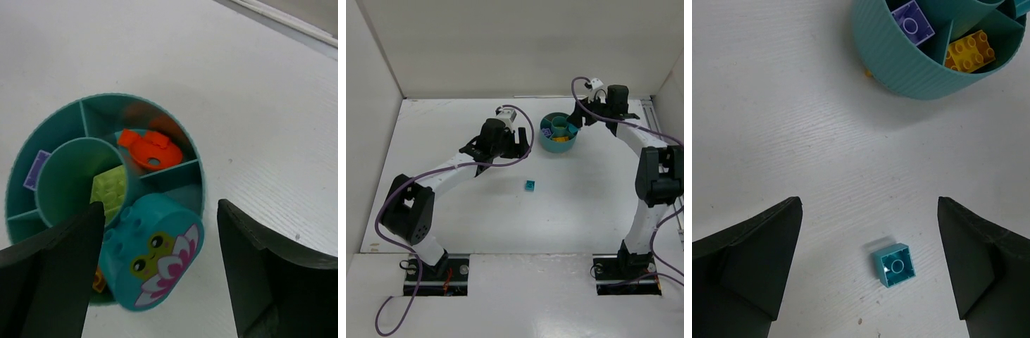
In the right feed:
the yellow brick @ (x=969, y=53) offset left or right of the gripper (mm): 91 to the right
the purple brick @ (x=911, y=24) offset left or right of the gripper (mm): 34 to the right
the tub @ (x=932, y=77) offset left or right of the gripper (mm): 52 to the right
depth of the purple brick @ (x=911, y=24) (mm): 223
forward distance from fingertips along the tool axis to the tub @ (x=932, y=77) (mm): 123
